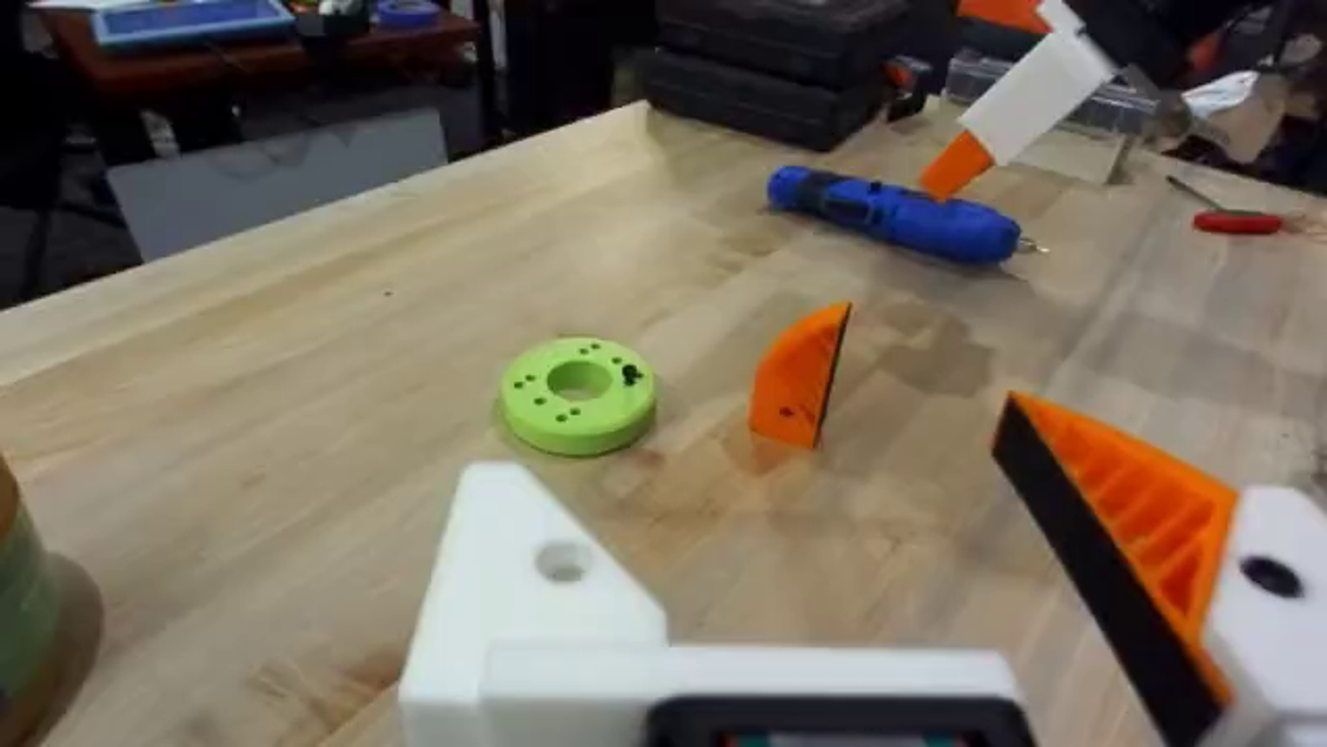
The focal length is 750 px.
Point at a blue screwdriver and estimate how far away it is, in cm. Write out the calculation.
Position in the image: (892, 208)
Opposite edges: (766, 189), (1019, 244)
Apparent size = √((1019 − 766)² + (244 − 189)²) = 259 px
Actual size ≈ 20.8 cm
Depth = focal length × actual size / apparent size = 750 × 20.8 / 259 = 60.2 cm
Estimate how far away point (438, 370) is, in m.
0.467
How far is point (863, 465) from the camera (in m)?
0.418
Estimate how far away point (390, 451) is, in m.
0.409
